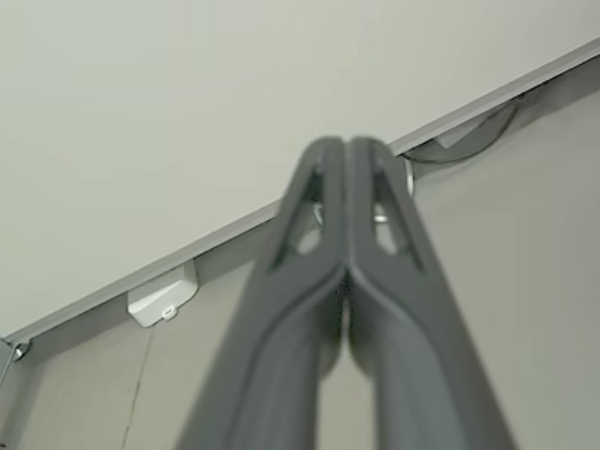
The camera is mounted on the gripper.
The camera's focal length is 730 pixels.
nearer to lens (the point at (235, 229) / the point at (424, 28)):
The point at (424, 28)
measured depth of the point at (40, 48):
765 millimeters
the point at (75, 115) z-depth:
822 millimeters
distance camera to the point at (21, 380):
1117 millimeters
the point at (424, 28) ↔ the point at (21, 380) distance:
776 millimeters
